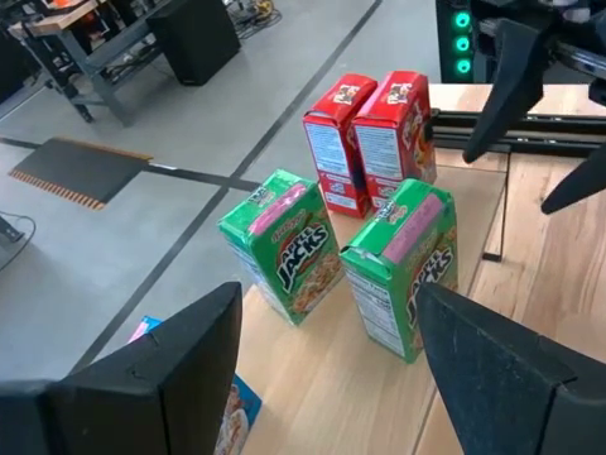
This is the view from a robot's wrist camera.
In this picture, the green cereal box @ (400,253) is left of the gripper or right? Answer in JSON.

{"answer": "right"}

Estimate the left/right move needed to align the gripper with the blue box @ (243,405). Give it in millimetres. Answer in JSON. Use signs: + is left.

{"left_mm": 52}

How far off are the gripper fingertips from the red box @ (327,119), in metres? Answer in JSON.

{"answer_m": 0.271}

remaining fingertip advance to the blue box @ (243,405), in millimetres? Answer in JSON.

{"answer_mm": 149}

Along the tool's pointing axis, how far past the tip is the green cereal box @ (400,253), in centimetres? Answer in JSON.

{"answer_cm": 13.2}

